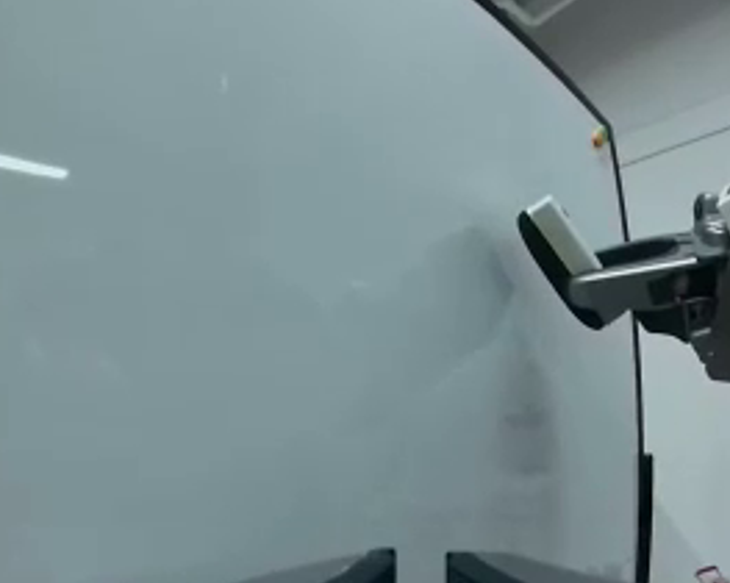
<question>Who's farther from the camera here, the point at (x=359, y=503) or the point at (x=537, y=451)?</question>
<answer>The point at (x=537, y=451)</answer>
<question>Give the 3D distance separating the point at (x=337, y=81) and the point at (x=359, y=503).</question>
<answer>26.9 cm</answer>
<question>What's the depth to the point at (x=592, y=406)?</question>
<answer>45.0 cm</answer>
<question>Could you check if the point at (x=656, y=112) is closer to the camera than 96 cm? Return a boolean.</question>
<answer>False</answer>
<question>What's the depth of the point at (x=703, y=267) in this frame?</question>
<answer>23.6 cm</answer>
